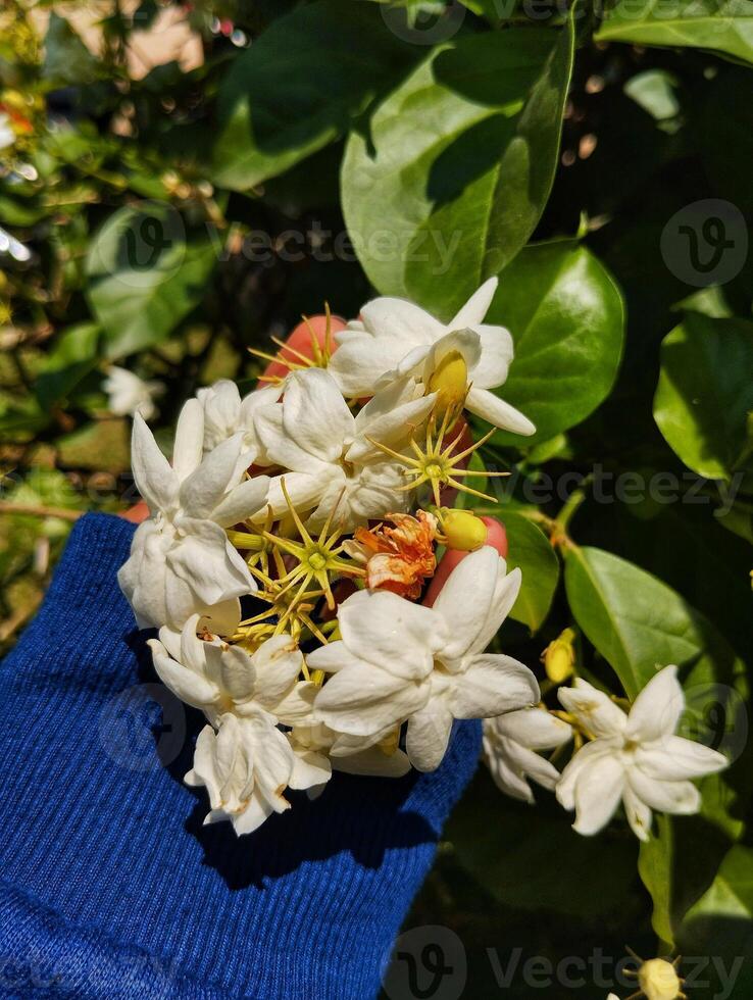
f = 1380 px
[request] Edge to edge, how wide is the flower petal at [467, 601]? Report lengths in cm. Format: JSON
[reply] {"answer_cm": 1.0}
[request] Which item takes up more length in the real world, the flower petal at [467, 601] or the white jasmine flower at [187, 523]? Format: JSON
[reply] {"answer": "white jasmine flower"}
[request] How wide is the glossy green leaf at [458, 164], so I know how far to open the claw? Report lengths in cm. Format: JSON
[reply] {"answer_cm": 4.6}
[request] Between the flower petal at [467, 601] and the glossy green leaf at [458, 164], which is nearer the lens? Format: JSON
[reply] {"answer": "flower petal"}
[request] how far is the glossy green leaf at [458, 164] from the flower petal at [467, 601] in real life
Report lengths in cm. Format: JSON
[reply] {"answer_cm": 11.5}
